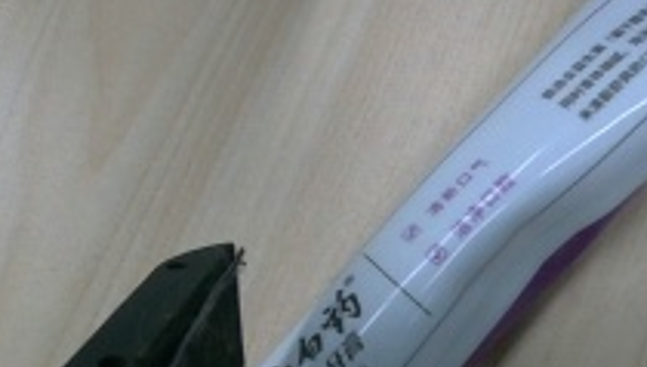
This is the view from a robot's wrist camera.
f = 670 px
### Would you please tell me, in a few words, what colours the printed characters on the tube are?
Black and purple-pink

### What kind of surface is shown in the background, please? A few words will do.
Light wood-grain surface

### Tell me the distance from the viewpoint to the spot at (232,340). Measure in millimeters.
~95mm

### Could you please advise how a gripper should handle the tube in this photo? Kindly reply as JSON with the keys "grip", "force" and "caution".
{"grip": "close the jaws across the narrow width of the tube's body", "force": "gentle", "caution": "avoid squeezing hard, as the soft tube may deform or push out its contents"}

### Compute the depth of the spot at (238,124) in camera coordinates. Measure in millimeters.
~164mm

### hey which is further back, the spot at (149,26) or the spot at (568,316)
The spot at (149,26)

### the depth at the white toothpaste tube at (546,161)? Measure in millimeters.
~111mm

